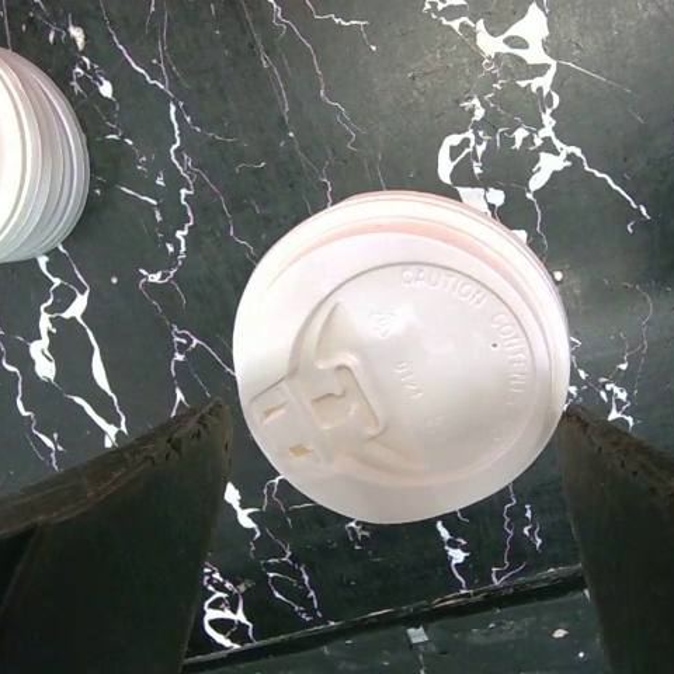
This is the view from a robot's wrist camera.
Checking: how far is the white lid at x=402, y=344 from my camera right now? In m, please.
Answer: Estimated at 0.150 m.
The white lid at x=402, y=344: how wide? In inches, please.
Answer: 3.3 in or so.
